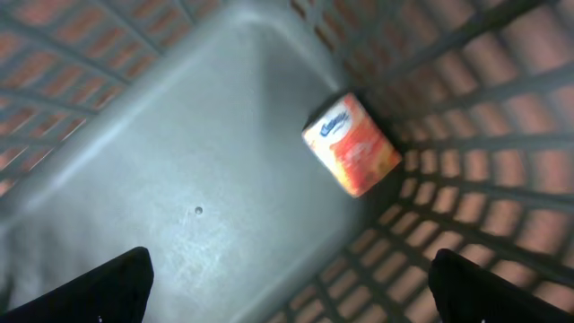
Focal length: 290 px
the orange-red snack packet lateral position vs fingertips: 5 cm right
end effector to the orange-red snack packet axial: 16 cm
